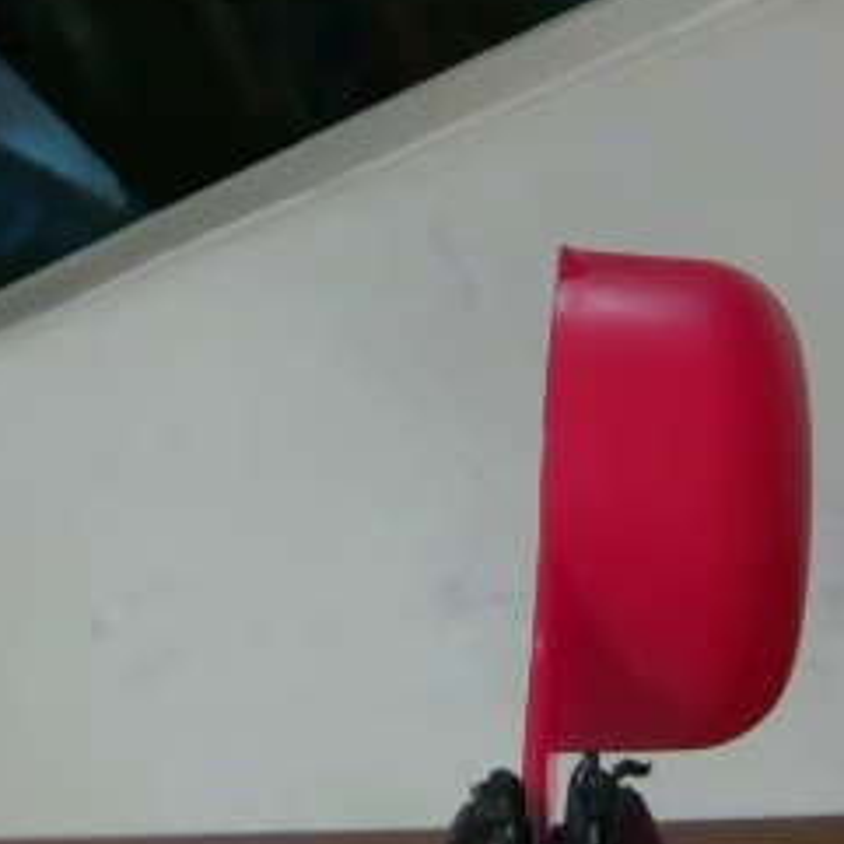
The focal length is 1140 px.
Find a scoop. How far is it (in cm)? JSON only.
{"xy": [674, 471], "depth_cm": 9.4}
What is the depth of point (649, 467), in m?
0.09
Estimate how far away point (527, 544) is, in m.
0.55
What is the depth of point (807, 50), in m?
0.40
